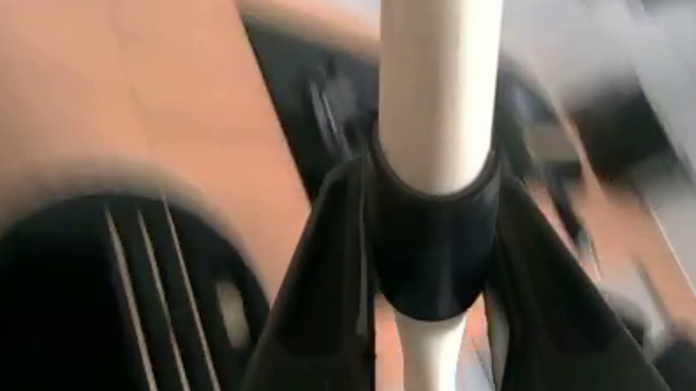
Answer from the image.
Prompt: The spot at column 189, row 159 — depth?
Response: about 571 millimeters

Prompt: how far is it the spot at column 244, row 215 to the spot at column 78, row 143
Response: about 167 millimeters

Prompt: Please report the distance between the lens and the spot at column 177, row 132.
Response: about 579 millimeters

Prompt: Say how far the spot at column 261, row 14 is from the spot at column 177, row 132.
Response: about 262 millimeters

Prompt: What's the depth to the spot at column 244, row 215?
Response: about 588 millimeters

